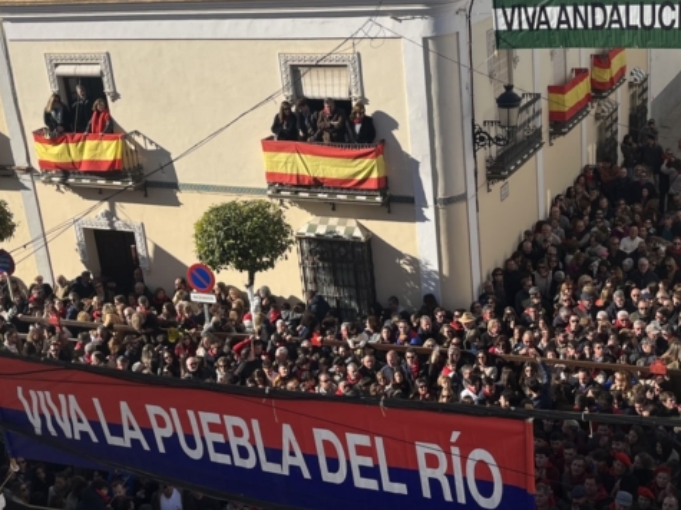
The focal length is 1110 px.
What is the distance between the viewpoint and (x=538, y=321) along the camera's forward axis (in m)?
14.0

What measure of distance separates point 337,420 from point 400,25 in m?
10.8

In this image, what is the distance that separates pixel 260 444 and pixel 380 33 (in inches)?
423

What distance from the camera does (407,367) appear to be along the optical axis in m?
13.6

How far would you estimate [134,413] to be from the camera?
704 centimetres

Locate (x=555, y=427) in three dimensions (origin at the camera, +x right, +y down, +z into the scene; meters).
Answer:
(2.33, 1.87, 11.85)

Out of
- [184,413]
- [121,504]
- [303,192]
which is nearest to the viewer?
[184,413]

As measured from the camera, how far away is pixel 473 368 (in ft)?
42.2

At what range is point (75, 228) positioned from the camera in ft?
66.2

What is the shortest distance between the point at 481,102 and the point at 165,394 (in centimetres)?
1135

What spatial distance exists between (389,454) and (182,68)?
1282 cm

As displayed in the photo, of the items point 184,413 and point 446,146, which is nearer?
point 184,413

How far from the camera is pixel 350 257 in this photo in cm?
1784

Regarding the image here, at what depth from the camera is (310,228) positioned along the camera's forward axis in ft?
58.7

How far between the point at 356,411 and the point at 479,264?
11.5 metres

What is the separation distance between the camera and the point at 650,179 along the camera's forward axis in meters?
20.4

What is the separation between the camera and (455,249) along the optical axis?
16997 millimetres

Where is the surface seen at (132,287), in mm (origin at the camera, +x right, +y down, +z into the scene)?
(-3754, 594, 20337)

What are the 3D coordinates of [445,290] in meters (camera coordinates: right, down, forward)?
(1.63, 0.55, 17.27)

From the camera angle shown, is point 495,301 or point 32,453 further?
point 495,301

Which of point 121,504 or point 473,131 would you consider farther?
point 473,131

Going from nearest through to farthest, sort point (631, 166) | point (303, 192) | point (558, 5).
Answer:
point (558, 5) < point (303, 192) < point (631, 166)

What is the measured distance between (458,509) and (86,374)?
263cm
